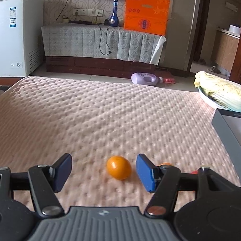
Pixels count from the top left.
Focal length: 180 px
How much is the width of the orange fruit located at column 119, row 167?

About 0.04 m, judging by the image.

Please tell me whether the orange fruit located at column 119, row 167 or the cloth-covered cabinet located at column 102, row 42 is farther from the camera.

Looks like the cloth-covered cabinet.

